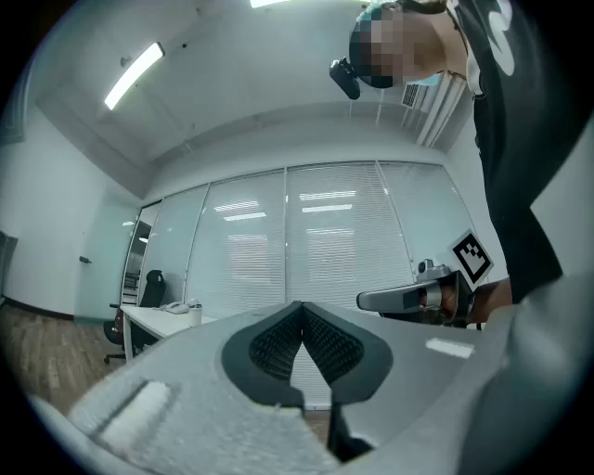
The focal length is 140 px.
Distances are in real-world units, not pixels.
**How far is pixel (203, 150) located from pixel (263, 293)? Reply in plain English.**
Best guess: 279 centimeters.

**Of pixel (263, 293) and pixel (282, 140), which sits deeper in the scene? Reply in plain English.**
Probably pixel (282, 140).

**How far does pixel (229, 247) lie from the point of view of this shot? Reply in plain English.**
134 centimeters or so.

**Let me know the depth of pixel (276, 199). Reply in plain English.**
Somewhere near 147 centimeters.

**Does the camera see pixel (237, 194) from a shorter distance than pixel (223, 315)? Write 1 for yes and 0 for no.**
0

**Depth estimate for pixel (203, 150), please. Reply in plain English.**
It's about 214 centimeters away.

